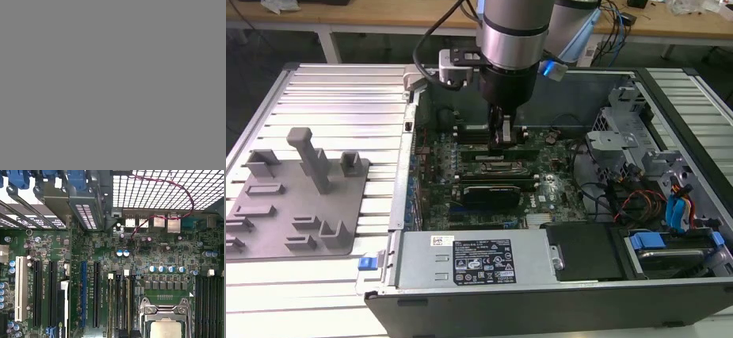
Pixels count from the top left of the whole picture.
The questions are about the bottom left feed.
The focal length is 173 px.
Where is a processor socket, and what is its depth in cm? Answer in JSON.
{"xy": [166, 334], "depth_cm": 23.6}
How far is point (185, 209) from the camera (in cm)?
21.0
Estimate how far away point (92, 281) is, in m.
0.24
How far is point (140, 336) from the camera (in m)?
0.14
